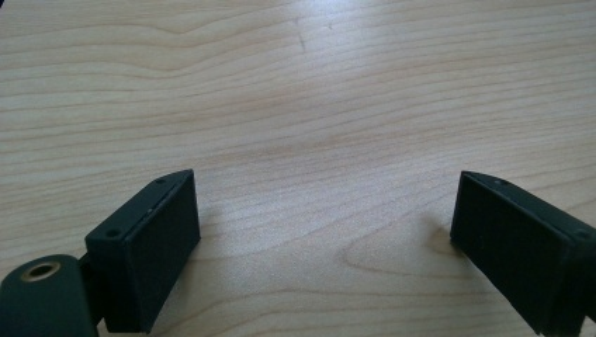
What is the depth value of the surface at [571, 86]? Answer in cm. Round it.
13 cm
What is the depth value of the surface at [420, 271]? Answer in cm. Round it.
10 cm
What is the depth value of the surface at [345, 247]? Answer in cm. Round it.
10 cm
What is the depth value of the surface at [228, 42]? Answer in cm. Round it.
14 cm
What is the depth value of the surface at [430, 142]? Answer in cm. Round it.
12 cm
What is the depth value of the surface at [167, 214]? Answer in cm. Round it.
7 cm
